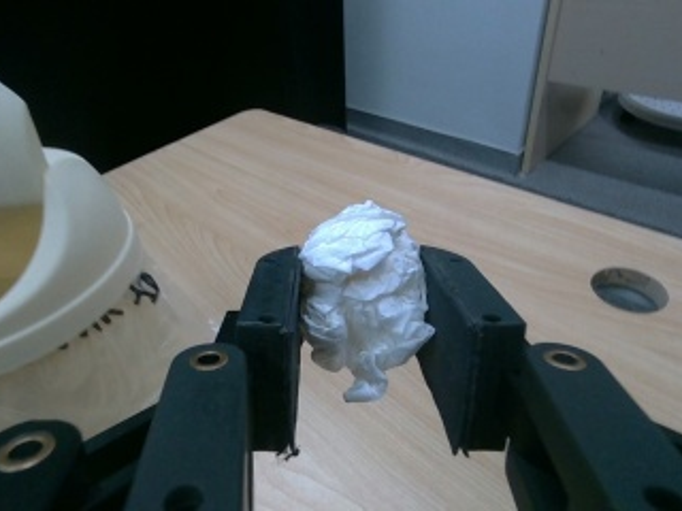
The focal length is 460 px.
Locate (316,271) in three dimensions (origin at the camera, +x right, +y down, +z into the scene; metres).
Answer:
(-0.005, 0.003, 0.095)

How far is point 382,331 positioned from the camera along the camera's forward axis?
9.2 centimetres

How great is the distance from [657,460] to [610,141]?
2.006 metres

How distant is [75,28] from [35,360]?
1255mm

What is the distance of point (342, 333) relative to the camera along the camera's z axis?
91mm

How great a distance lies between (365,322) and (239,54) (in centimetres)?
164.9

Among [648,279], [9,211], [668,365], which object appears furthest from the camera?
[648,279]

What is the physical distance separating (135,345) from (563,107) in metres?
1.723

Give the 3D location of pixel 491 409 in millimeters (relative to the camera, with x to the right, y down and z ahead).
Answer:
(25, 26, 78)

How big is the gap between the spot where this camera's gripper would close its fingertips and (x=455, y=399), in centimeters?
3.8

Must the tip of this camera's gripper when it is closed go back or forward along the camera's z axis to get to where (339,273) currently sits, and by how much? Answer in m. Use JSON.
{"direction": "back", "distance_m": 0.021}

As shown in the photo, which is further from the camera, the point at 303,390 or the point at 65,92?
the point at 65,92

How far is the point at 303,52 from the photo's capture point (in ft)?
5.079

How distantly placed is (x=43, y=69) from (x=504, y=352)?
1371 mm

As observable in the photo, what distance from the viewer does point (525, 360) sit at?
0.072 meters

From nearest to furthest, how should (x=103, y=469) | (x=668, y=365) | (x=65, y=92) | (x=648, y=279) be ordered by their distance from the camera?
1. (x=103, y=469)
2. (x=668, y=365)
3. (x=648, y=279)
4. (x=65, y=92)

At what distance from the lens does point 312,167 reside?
1.801ft

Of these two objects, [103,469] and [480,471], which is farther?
[480,471]

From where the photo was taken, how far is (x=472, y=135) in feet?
5.494

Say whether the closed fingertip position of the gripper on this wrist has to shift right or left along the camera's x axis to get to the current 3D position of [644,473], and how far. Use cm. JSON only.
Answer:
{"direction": "right", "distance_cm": 2.8}

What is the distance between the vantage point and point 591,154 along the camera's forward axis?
66.72 inches

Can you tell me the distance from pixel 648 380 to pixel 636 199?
1.394 metres

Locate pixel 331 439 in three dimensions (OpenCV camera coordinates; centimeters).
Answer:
(-0.6, 11.1, 27.6)

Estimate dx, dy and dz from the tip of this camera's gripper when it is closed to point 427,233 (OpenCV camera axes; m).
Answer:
(0.075, -0.029, 0.316)

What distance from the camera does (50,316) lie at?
0.593ft

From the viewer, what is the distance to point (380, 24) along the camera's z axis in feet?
5.504

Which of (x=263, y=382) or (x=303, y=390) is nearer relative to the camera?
(x=263, y=382)
